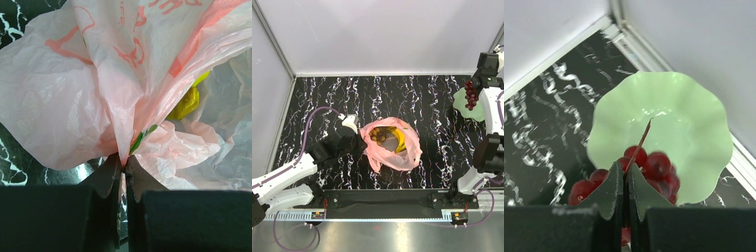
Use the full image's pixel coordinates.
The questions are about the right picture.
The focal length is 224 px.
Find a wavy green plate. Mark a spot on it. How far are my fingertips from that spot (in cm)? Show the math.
Where the fingertips would meet: pixel (625, 168), depth ≈ 14.9 cm
Wavy green plate: pixel (689, 119), depth ≈ 39.5 cm
Forward = object depth − fingertip depth = 39.5 − 14.9 = 24.6 cm
Right of the fingertips ≈ 10.9 cm
Down from the fingertips ≈ -5.4 cm
Distance = √(forward² + right² + down²) = √(24.6² + 10.9² + (-5.4)²) = 27.4 cm
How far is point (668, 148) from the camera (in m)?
0.40
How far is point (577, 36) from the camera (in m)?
0.47
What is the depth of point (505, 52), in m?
0.41
